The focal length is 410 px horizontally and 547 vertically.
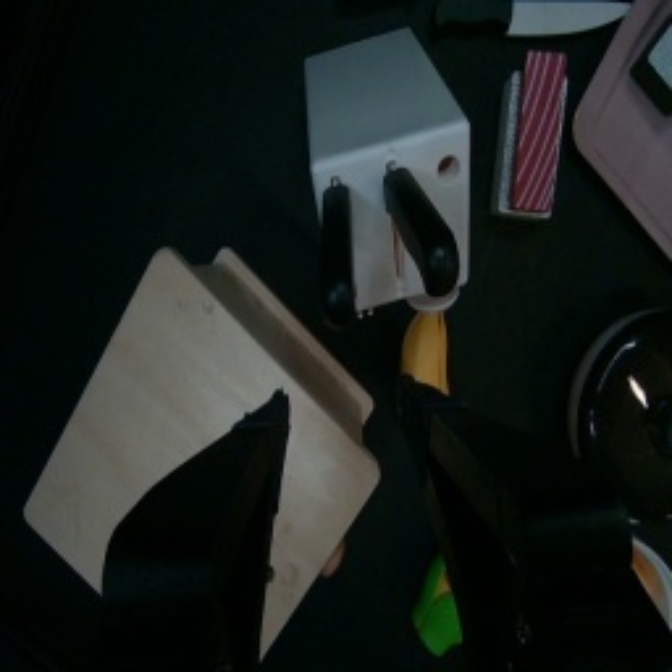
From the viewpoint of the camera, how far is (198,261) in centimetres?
32.9
